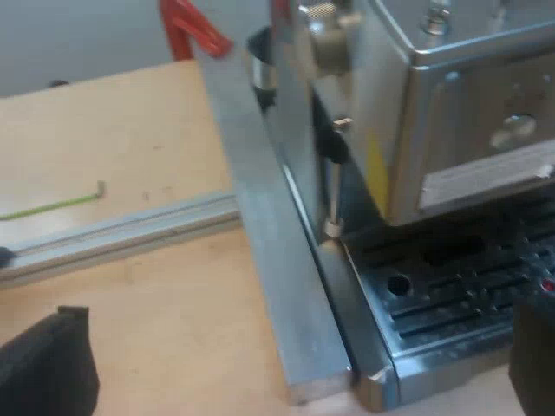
Question: Between the espresso machine located at (451,113) and the spot at pixel (127,186), which is further from where the shot was taken?
[1] the spot at pixel (127,186) [2] the espresso machine located at (451,113)
Answer: [1]

Question: Give the depth of the spot at pixel (477,85) relative to the camera.
[1] 19.6 centimeters [2] 4.9 centimeters [3] 39.5 centimeters [4] 9.8 centimeters
Answer: [1]

Question: Judging by depth only, is the spot at pixel (489,263) nearer to the viewer than the spot at pixel (141,87)?
[1] Yes [2] No
Answer: [1]

Question: Is it the case that the spot at pixel (368,237) is closer to the camera than the spot at pixel (157,173)?
[1] Yes [2] No
Answer: [1]

Question: What's the range from the camera to the spot at pixel (206,153)?
[1] 42.0 centimeters [2] 59.5 centimeters
Answer: [2]

